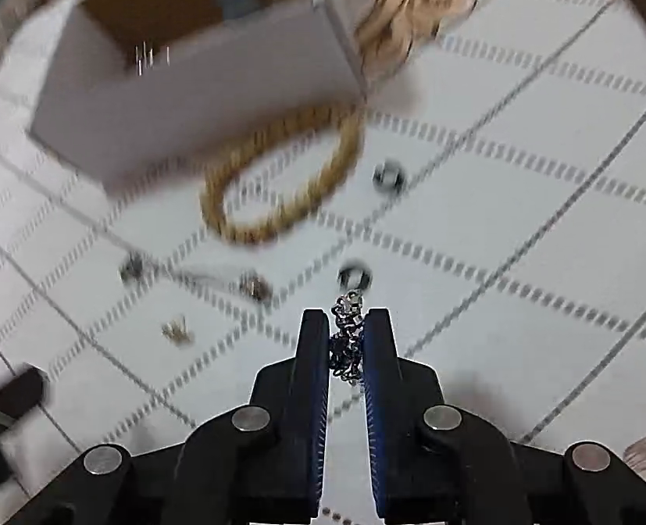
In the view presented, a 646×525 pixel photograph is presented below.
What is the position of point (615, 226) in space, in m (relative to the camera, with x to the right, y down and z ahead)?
(0.122, -0.012, 0.175)

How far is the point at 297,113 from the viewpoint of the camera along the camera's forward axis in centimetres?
24.4

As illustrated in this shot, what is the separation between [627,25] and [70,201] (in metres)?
0.361

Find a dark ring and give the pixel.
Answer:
(354, 277)

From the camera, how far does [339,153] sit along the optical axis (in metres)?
0.228

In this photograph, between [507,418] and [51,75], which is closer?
[507,418]

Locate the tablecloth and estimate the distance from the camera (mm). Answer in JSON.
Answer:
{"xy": [544, 217], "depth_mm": 188}

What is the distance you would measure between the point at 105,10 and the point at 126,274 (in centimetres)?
18.9

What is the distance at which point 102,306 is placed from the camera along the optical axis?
0.254 m

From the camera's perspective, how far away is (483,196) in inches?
7.91

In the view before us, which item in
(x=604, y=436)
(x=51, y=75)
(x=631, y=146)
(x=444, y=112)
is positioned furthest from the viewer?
(x=51, y=75)

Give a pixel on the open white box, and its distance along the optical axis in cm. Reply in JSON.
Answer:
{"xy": [192, 69], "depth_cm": 20.4}

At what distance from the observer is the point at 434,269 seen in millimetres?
198

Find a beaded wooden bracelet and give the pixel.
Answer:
(282, 174)

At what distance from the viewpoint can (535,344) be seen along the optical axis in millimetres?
174

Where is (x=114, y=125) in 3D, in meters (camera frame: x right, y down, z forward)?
(-0.112, -0.070, 0.232)

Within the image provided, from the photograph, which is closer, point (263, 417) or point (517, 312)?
point (263, 417)

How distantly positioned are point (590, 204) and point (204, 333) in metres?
0.185

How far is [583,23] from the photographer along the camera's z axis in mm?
209

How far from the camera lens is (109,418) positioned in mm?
229

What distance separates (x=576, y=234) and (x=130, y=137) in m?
0.228
